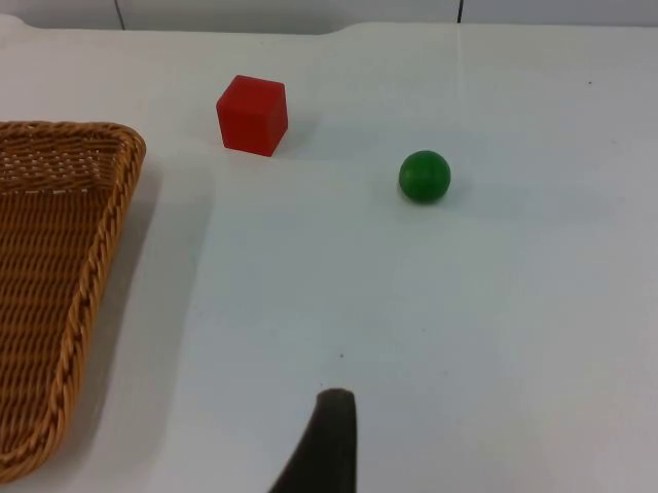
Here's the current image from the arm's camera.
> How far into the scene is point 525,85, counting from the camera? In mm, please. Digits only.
642
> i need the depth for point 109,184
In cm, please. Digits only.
53.6
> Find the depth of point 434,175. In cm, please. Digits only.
51.3
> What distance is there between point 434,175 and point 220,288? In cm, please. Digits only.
19.5
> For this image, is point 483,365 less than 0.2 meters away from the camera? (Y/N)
N
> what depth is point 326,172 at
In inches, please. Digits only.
22.3
